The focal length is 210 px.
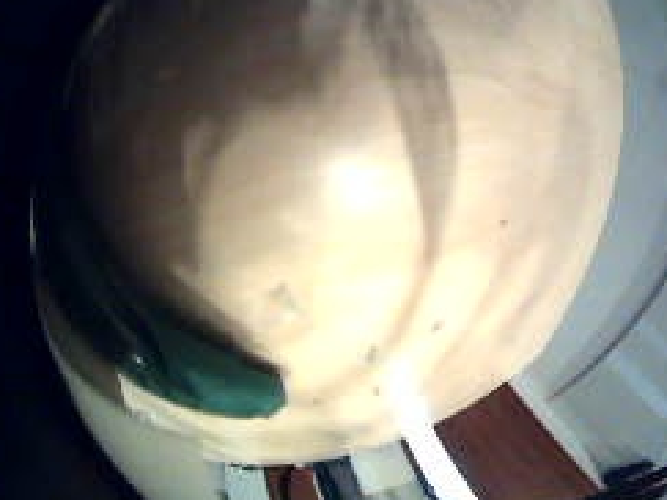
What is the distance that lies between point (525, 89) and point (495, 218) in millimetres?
49

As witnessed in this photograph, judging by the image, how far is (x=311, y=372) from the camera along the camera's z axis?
0.090m

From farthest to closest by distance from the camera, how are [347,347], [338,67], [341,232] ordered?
[347,347] > [341,232] > [338,67]

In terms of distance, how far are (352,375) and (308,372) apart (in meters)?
0.022

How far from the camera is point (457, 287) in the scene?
0.074m

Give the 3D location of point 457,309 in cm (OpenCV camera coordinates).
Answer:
(5.4, 2.9, 8.1)

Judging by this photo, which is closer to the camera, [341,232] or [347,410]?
[341,232]

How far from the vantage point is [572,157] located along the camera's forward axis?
0.045 m

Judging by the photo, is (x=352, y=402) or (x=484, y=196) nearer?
(x=484, y=196)

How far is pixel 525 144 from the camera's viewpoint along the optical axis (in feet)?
0.143

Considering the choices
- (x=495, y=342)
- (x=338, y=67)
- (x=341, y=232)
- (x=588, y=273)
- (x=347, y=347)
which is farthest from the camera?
(x=588, y=273)

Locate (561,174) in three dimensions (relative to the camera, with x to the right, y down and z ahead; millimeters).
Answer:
(99, -32, 49)

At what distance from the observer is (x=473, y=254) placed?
6.6 centimetres

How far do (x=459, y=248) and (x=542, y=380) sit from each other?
1534mm

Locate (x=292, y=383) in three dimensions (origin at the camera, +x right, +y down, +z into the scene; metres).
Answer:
(-0.023, 0.064, 0.094)

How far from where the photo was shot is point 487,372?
14.5 centimetres

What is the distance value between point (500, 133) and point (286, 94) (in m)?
0.062

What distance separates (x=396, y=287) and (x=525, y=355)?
25.6 centimetres

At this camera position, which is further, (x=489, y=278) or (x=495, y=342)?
(x=495, y=342)

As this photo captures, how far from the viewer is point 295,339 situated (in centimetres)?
7.7

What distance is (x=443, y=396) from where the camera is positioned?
148 mm

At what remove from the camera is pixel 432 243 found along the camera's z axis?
0.200ft

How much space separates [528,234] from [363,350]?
0.092 metres
